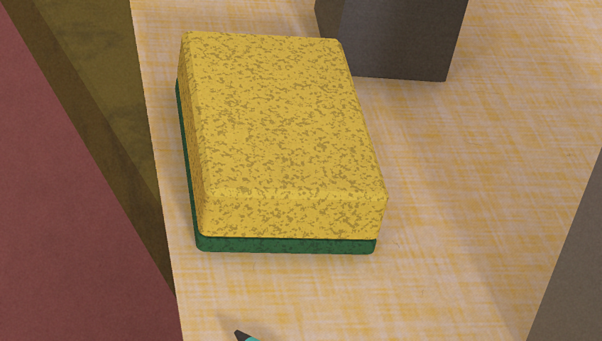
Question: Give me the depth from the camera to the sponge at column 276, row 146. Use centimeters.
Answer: 43.6 cm

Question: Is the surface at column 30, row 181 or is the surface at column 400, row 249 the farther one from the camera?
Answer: the surface at column 30, row 181

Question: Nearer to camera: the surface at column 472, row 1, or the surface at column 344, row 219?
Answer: the surface at column 344, row 219

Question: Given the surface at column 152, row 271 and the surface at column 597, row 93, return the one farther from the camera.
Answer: the surface at column 152, row 271

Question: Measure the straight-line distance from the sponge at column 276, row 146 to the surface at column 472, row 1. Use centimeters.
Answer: 18.8 cm

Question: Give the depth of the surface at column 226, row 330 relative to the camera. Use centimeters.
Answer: 40.4 cm

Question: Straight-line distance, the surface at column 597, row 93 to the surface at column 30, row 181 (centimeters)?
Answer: 133.7 cm

